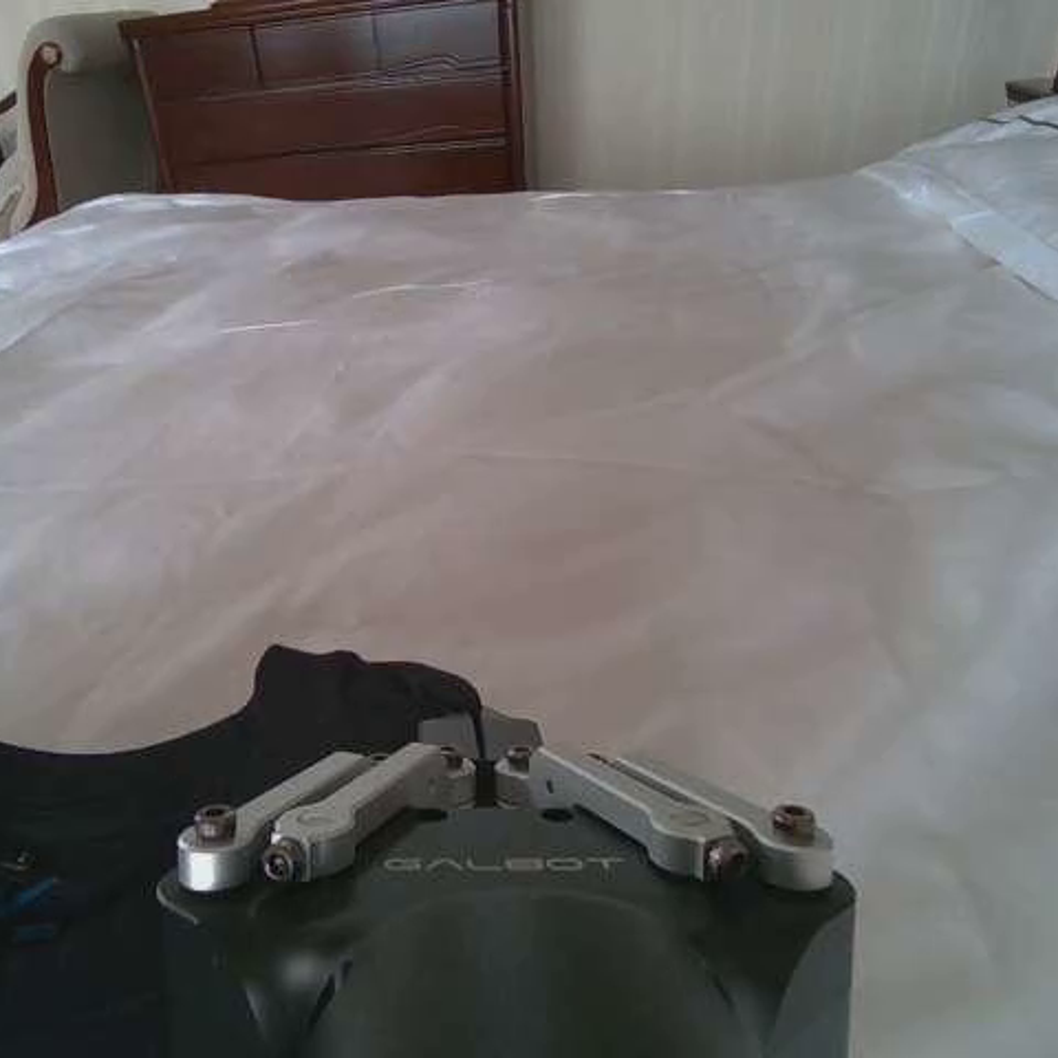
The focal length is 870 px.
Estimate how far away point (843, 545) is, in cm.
41.0
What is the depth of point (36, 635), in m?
0.405
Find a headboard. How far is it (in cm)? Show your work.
Pixel: (276, 98)
Opposite edges: (146, 99), (521, 99)
Size in the image = 521 − 146 = 375 px
Real size ≈ 112.6 cm
Depth = focal length × real size ÷ size in the image = 870 × 112.6 ÷ 375 = 261.2 cm
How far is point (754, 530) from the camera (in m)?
0.424
